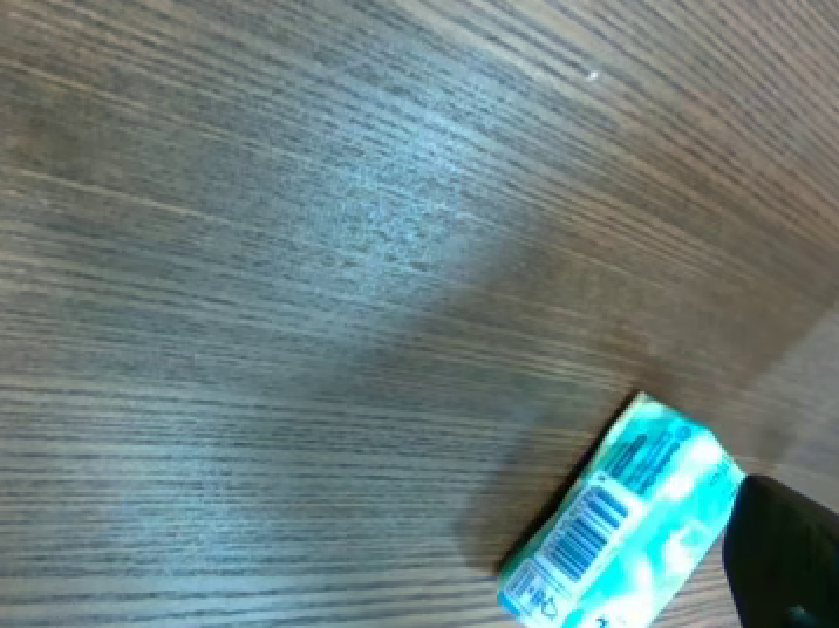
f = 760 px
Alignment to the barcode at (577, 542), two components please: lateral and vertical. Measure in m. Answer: right: 0.065 / down: 0.095
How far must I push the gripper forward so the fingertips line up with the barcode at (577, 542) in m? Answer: 0.084
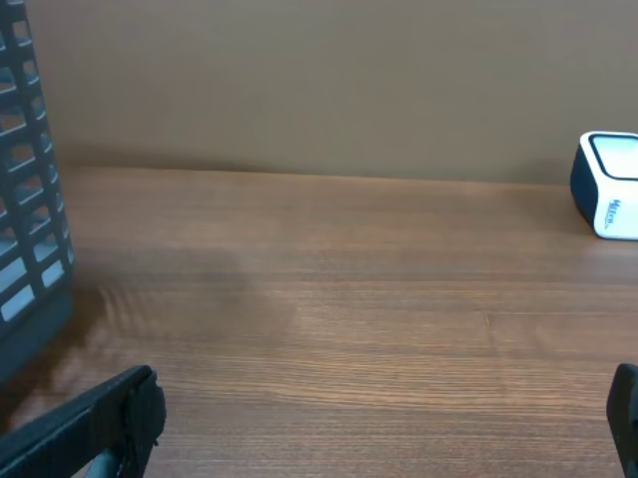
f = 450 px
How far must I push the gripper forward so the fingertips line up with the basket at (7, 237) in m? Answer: 0.181
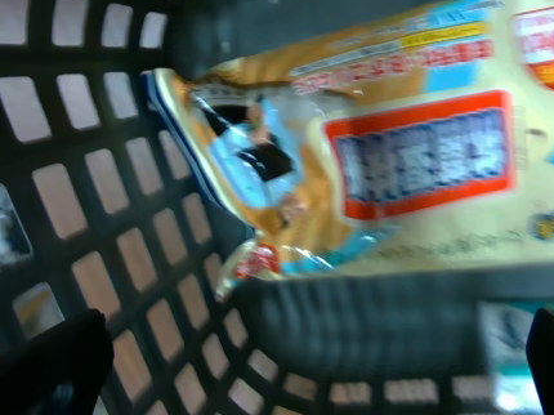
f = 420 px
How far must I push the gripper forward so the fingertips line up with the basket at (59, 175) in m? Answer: 0.069
